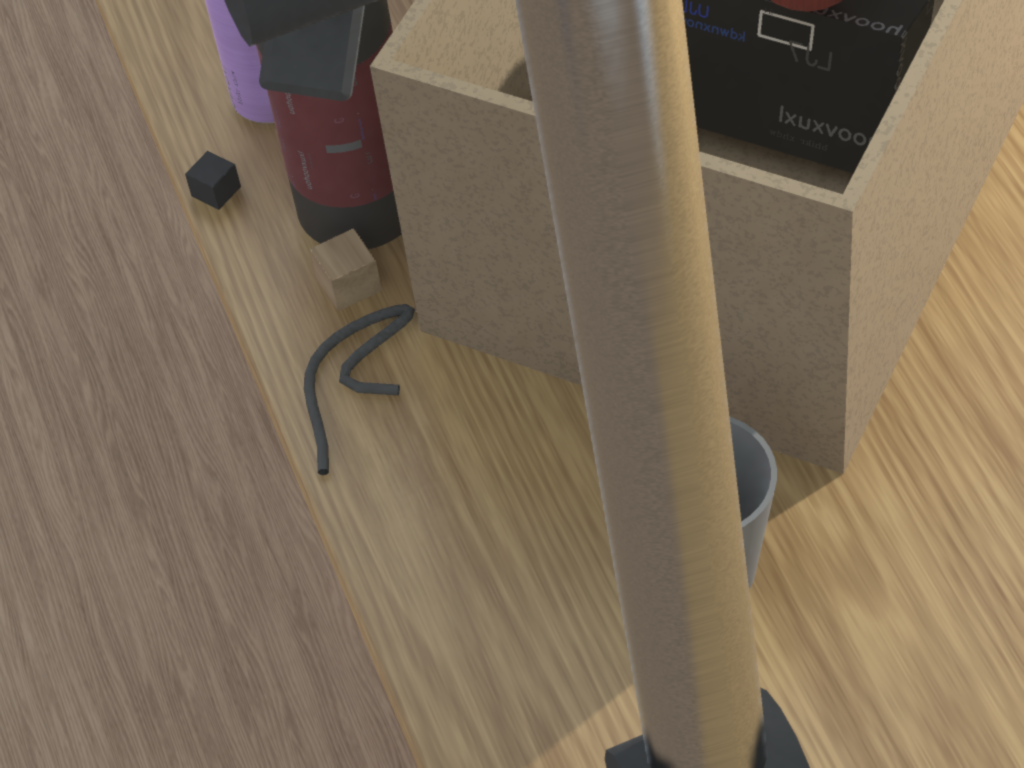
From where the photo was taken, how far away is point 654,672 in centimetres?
93.9

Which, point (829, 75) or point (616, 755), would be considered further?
point (829, 75)

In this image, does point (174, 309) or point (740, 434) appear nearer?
point (740, 434)

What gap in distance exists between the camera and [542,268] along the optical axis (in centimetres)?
132.8

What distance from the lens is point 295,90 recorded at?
1.064 metres

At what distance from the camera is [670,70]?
73.5 centimetres

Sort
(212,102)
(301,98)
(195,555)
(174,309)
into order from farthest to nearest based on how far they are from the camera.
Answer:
(174,309) > (195,555) > (212,102) > (301,98)

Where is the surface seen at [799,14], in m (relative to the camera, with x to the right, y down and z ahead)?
(0.163, -0.209, 1.406)

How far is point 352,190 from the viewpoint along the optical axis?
143.1 cm

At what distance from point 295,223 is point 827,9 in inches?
13.40

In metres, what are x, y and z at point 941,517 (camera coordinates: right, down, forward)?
(0.229, 0.071, 1.328)

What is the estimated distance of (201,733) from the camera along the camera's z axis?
6.928 ft

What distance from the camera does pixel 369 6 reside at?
1.335 metres

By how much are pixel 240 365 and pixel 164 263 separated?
155 millimetres

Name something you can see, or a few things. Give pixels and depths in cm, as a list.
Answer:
- cube (346, 269): 142.9 cm

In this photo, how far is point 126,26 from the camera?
1603 millimetres

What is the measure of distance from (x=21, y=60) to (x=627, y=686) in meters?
1.528

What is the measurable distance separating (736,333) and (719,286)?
0.119 ft
